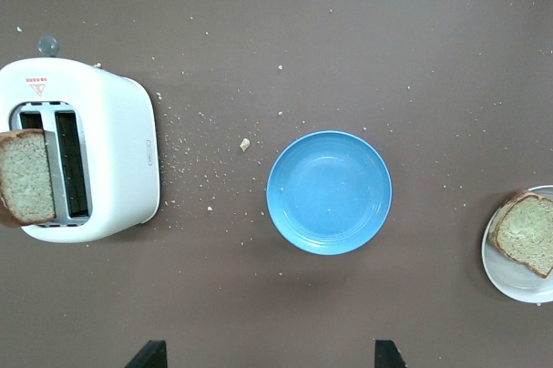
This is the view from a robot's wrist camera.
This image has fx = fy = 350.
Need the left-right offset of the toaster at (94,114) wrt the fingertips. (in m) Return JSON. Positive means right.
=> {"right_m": -0.227}
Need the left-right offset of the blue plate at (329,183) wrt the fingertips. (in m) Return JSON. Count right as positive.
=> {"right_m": 0.066}
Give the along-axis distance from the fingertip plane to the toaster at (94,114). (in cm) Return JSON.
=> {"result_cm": 26.4}
